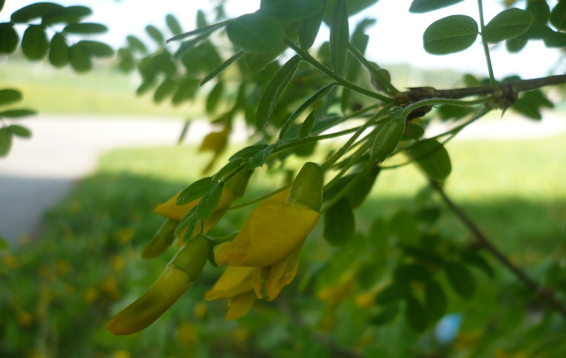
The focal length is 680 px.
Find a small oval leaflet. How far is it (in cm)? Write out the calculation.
Pixel: (275, 92)
Edges: (256, 126), (296, 55)
Span in the image = √((296 − 256)² + (126 − 55)²) = 81 px
Physical span ≈ 1.3 cm
Depth = focal length × physical span ÷ span in the image = 680 × 1.3 ÷ 81 = 10.9 cm
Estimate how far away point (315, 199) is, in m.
0.10
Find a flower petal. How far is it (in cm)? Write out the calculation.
Pixel: (150, 302)
Edges: (114, 334), (185, 273)
Span in the image = √((185 − 114)² + (334 − 273)²) = 94 px
Physical span ≈ 1.3 cm
Depth = focal length × physical span ÷ span in the image = 680 × 1.3 ÷ 94 = 9.4 cm
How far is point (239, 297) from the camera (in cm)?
10.7
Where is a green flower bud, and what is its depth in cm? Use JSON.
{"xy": [388, 136], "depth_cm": 9.7}
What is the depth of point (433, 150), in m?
0.13
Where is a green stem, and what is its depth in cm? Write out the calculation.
Pixel: (332, 73)
Edges: (284, 42), (390, 100)
Span in the image = √((390 − 284)² + (100 − 42)²) = 121 px
Physical span ≈ 1.9 cm
Depth = focal length × physical span ÷ span in the image = 680 × 1.9 ÷ 121 = 10.7 cm
